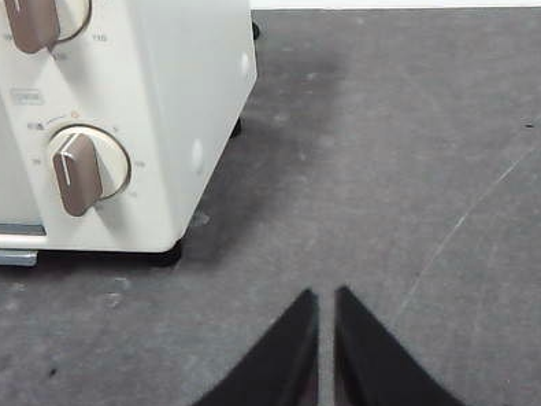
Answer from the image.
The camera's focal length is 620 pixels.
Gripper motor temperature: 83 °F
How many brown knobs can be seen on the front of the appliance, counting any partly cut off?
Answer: Two
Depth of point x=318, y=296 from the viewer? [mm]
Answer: 310 mm
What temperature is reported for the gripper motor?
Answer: 83 °F
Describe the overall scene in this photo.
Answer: A cream-white appliance that looks like a toaster oven, with brown dials on its front, stands at the left on a dark grey, scuffed surface. The rest of the surface is mostly empty, with a light scratch running across the right side. Dark gripper fingers reach in from the bottom edge.
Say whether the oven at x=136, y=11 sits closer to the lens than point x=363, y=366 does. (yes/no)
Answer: no
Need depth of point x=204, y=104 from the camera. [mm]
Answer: 334 mm
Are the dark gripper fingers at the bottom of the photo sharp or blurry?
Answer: Blurry
